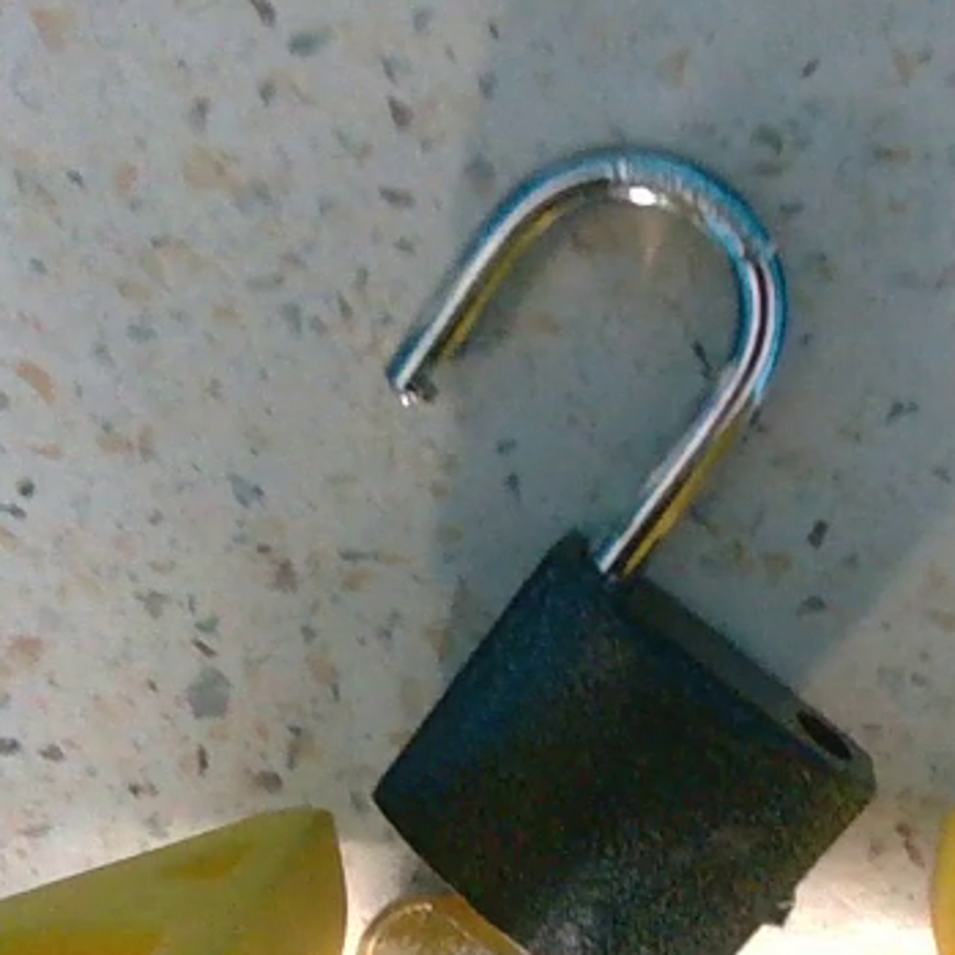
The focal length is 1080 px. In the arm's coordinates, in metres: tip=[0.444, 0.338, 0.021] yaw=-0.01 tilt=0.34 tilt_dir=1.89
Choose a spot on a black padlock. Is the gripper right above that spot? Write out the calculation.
Black padlock: at (619, 814)
Spot straight below the gripper: (638, 863)
Error right in the image: about 0.000 m
Error up in the image: about 0.008 m
Image right, in the arm's axes = (cos(yaw), sin(yaw)) = (cos(-0.01), sin(-0.01)) = (1.000, -0.010)
Image up, in the arm's axes = (-sin(yaw), cos(yaw)) = (0.010, 1.000)
Move = error right * image right + error up * image up = 0.000 * (1.000, -0.010) + 0.008 * (0.010, 1.000) = (0.000, 0.008) m
New position = tip + move = (0.444, 0.338) + (0.000, 0.008) = (0.444, 0.346) m
Length of the move = sqrt(0.000^2 + 0.008^2) = 0.008 m
Lined up (within 0.02 m)? 0.008 < 0.02, so yes
